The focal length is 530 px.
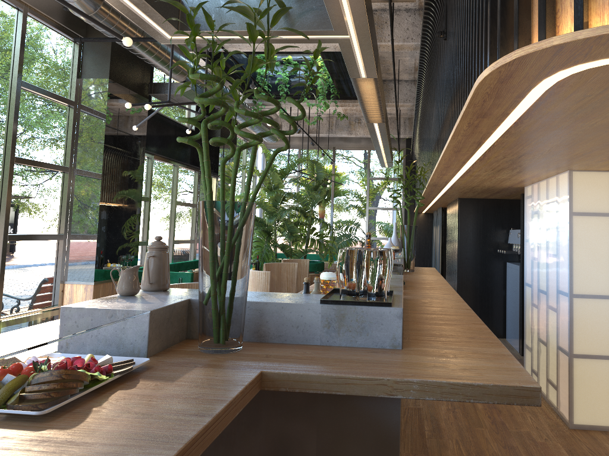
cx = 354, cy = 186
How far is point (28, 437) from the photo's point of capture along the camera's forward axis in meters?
1.05

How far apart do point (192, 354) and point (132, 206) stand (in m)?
5.96

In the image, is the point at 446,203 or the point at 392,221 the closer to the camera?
the point at 446,203

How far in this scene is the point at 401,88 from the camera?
10.3 meters

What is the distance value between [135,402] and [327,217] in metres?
13.2

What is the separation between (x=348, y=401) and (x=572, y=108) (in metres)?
1.50

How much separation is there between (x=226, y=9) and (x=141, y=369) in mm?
1469

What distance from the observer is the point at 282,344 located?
6.48ft

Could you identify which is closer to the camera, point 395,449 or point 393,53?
point 395,449

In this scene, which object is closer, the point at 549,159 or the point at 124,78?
the point at 549,159

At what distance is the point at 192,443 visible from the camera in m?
1.08

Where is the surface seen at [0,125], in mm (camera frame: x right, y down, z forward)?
(-3611, -615, 5384)

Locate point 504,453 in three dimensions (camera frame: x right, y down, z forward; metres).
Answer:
(1.02, 1.83, 3.60)

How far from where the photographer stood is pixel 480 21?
2120mm

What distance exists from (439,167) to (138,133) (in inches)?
187

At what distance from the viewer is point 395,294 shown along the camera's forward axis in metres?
2.40

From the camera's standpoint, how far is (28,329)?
136cm

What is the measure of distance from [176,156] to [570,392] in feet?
23.9

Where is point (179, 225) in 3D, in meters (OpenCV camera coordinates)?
(-3.23, 0.73, 9.74)

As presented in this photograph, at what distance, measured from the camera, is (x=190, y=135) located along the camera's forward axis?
974cm

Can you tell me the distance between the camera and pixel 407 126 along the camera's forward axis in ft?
44.5

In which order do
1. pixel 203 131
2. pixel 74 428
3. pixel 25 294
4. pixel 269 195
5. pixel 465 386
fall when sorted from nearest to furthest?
pixel 74 428 → pixel 465 386 → pixel 203 131 → pixel 25 294 → pixel 269 195

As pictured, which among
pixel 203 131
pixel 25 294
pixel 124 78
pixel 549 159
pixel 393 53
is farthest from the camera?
pixel 124 78
